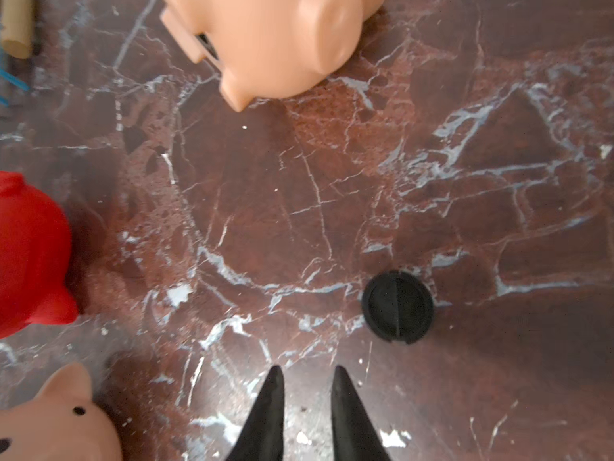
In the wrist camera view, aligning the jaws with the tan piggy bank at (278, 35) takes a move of 1.2 centimetres to the left and 10.4 centimetres up.
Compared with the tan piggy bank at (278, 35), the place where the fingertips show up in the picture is lower.
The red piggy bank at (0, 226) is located 21.7 centimetres from the end effector's fingertips.
